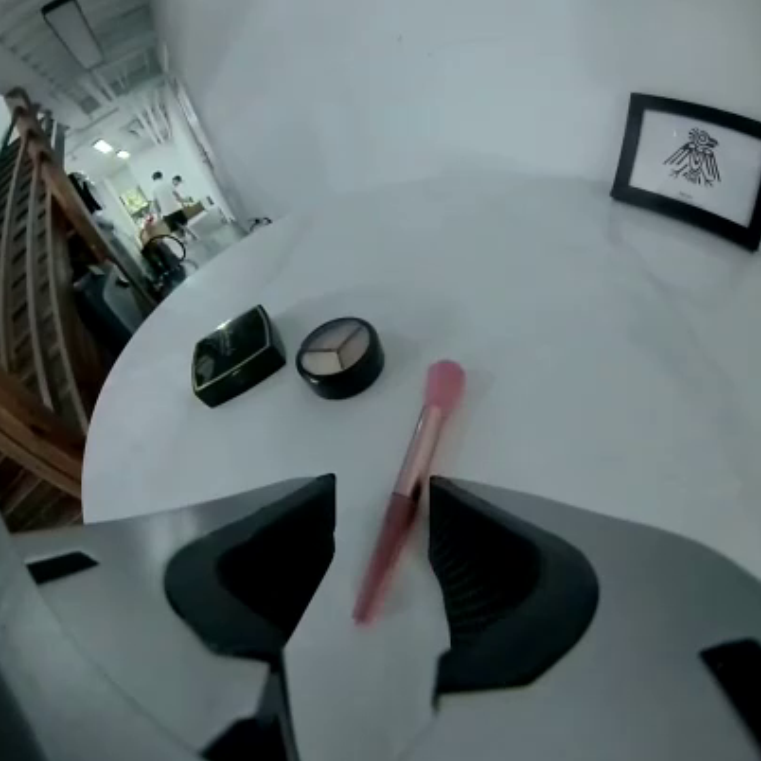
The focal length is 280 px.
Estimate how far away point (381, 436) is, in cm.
13.4
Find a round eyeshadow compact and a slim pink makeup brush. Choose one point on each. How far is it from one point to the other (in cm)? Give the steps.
Round eyeshadow compact: pixel (339, 360), depth ≈ 15.3 cm
Slim pink makeup brush: pixel (445, 377), depth ≈ 13.9 cm
Offset across the image ≈ 5.5 cm
Depth offset = 15.3 − 13.9 = 1.4 cm
Straight-line distance = √(offset across the image² + depth offset²) = √(5.5² + 1.4²) = 5.7 cm
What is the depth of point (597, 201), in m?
0.233
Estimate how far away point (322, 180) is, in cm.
83.5
